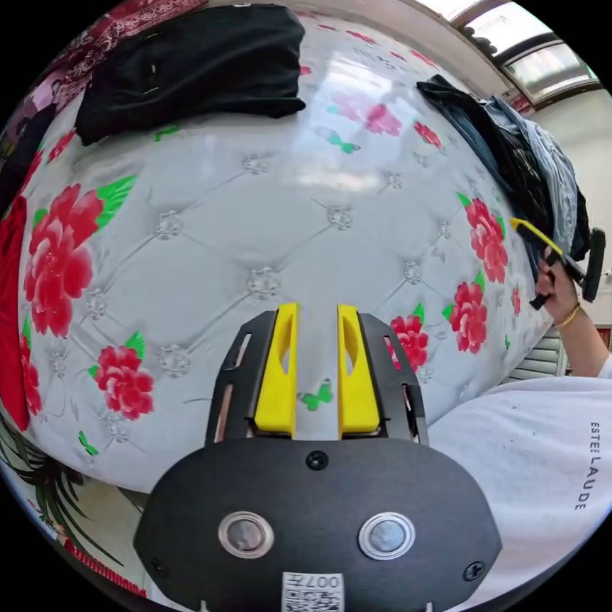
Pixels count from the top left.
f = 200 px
How far back from the lens is the spot at (493, 278)?
Answer: about 11.4 inches
Range to the spot at (387, 266)?
Answer: about 8.9 inches
The spot at (160, 321) and the white quilted mattress seen at (262, 243): distance?
Answer: about 4.9 inches
Range to the white quilted mattress seen at (262, 243)?
Answer: about 7.5 inches
Estimate the distance between the camera and the spot at (331, 279).
Answer: about 8.2 inches
How far away does the spot at (160, 321) sit from the point where this was shot?
Answer: about 6.4 inches
Check whether the distance from the camera to the spot at (442, 304) exceeds 4.3 inches. Return a boolean.
Answer: true
